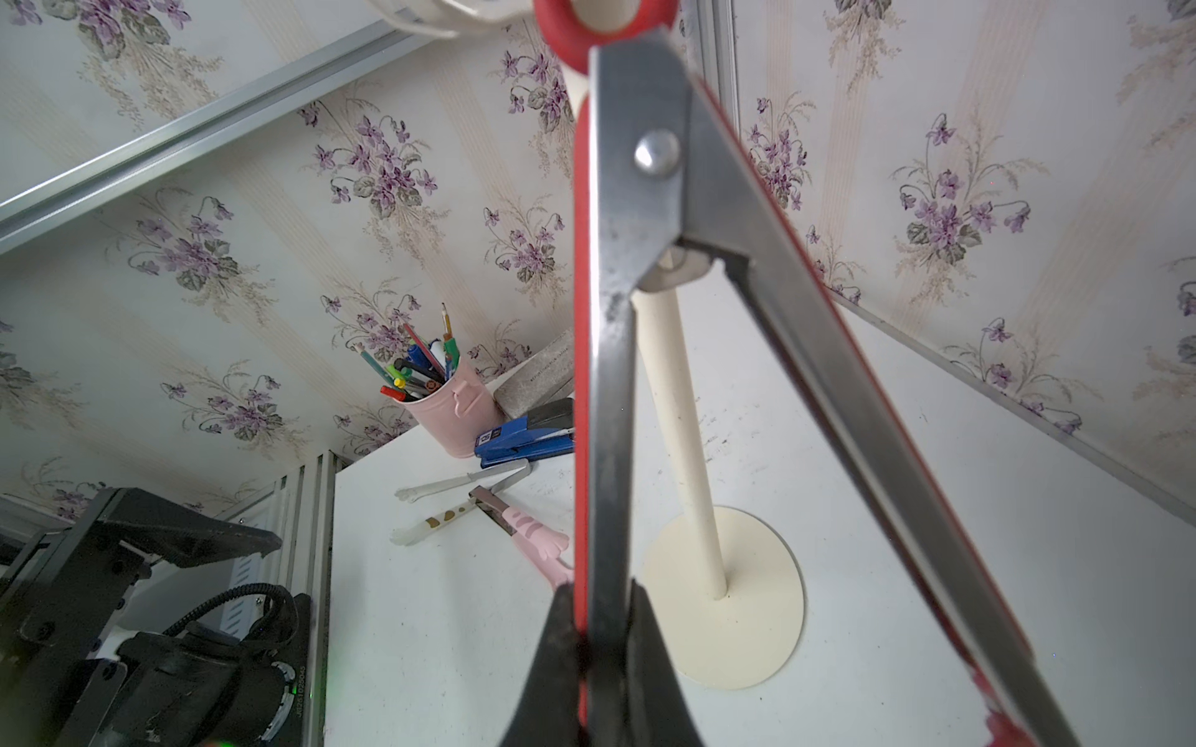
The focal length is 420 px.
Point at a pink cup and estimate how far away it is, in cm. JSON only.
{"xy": [458, 413], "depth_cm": 50.4}
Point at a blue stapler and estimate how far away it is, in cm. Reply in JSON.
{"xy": [537, 437], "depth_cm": 50.5}
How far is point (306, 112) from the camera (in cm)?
43.4
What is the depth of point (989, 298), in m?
0.414
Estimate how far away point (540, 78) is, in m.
0.504
